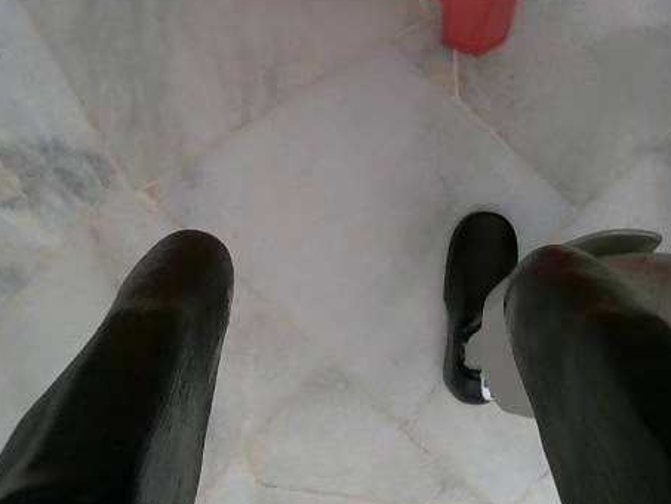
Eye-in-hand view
Operator: Distance of pixel 433,488 from the lens? No need to be exact.
Robot: approximately 65 cm
Operator: How far off is pixel 264,269 from whoever took this picture? No need to be exact.
Robot: approximately 65 cm
Operator: Need depth of pixel 609,295 from the camera. No need to be exact.
Robot: approximately 8 cm
Operator: Depth estimate for pixel 368,180, please. No need to be exact.
Robot: approximately 63 cm
Operator: How far back from the lens is pixel 285,359? No need to be exact.
Robot: approximately 65 cm
